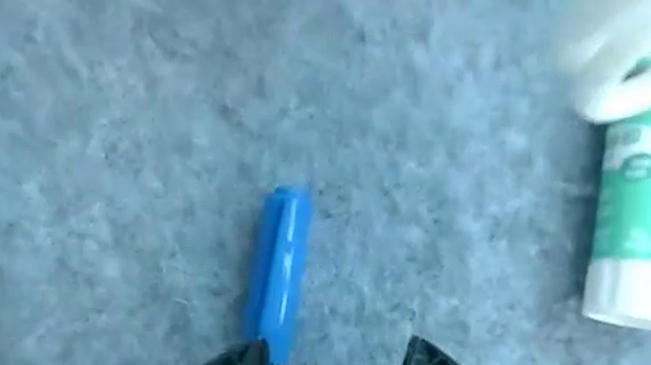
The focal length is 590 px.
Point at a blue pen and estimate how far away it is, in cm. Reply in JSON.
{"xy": [278, 258], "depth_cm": 13.5}
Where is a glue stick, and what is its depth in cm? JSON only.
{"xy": [639, 204], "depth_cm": 13.2}
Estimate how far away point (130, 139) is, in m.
0.152
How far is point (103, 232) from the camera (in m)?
0.148
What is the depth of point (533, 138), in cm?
15.0
